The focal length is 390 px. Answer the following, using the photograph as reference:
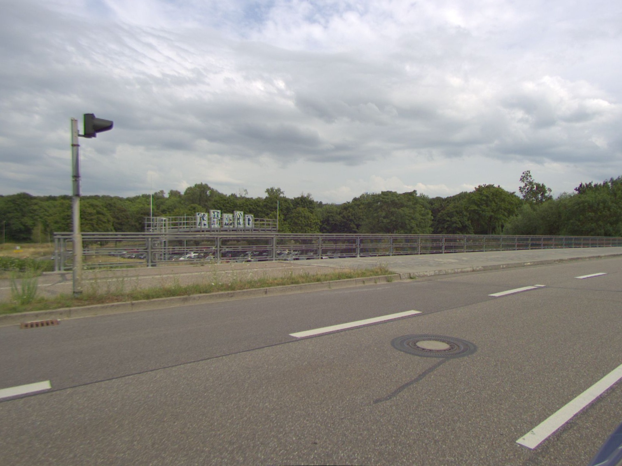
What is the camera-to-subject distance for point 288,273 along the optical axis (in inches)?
404

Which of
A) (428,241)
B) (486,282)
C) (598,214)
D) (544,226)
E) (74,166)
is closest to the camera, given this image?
(74,166)

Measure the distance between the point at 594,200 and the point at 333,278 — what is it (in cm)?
5216

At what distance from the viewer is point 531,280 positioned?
462 inches

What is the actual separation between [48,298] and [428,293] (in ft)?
26.4

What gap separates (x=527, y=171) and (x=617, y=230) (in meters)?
27.4

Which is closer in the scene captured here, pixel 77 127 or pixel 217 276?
pixel 77 127

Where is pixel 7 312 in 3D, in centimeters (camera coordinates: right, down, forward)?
(-505, 127, 665)

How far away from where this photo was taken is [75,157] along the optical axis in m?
7.45

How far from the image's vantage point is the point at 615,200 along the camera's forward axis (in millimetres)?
51169

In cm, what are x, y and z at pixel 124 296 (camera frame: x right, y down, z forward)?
(-370, 123, 783)

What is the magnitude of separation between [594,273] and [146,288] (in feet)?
48.1

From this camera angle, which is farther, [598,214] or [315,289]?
[598,214]

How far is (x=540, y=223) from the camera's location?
63.4m

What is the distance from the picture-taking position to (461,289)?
10081 millimetres

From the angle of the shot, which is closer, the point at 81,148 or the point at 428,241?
the point at 81,148

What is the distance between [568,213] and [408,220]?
31.5m

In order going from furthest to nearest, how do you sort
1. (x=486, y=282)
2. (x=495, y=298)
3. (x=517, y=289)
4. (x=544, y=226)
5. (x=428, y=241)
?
1. (x=544, y=226)
2. (x=428, y=241)
3. (x=486, y=282)
4. (x=517, y=289)
5. (x=495, y=298)

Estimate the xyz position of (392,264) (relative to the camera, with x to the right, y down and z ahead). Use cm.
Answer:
(310, 116, 1449)

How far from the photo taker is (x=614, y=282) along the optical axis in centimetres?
1133

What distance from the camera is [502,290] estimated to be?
9.87 m

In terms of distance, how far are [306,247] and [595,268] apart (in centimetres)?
1218

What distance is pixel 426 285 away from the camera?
11.0 m
